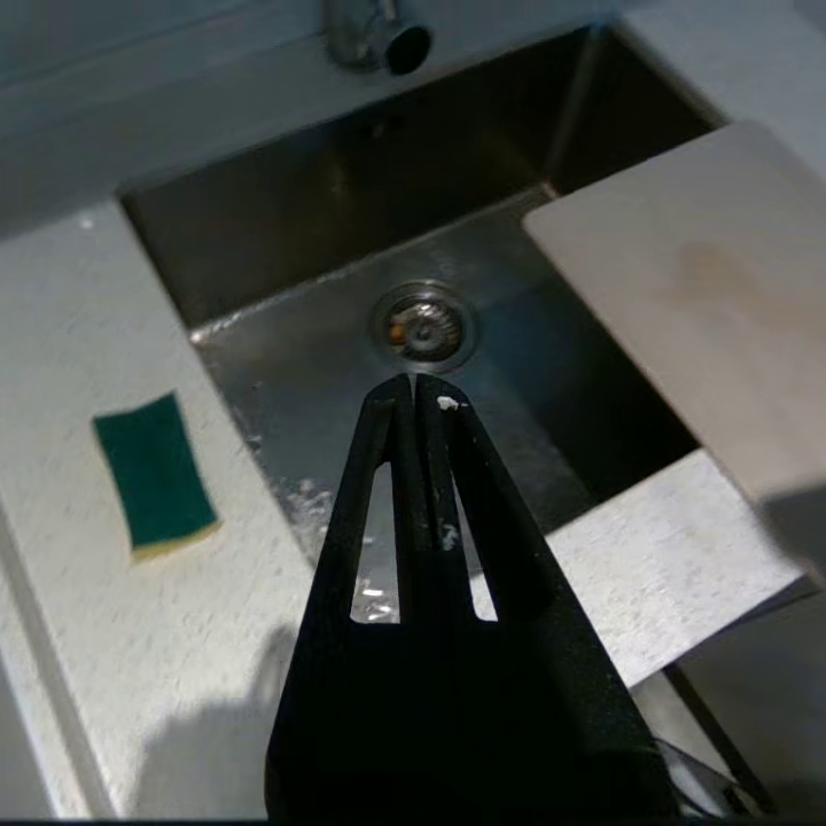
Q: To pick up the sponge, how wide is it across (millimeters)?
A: 49
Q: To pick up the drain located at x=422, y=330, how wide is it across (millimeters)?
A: 112
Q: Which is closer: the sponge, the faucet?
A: sponge
